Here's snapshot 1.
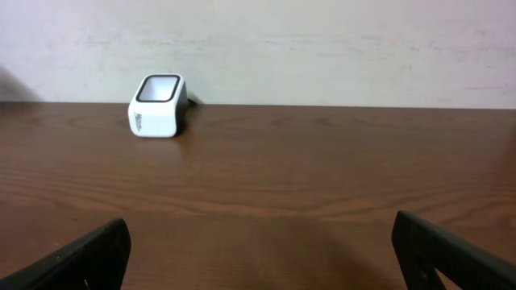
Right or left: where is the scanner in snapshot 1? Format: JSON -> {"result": "left"}
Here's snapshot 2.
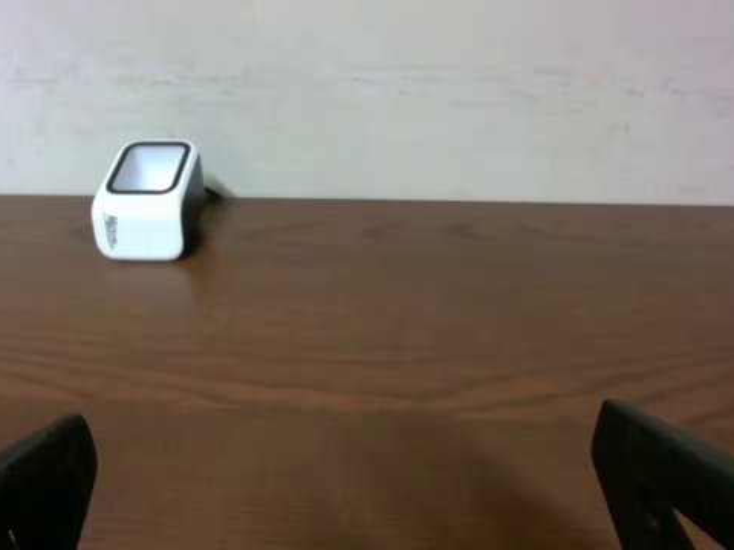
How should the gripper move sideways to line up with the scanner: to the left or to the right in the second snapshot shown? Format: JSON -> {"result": "left"}
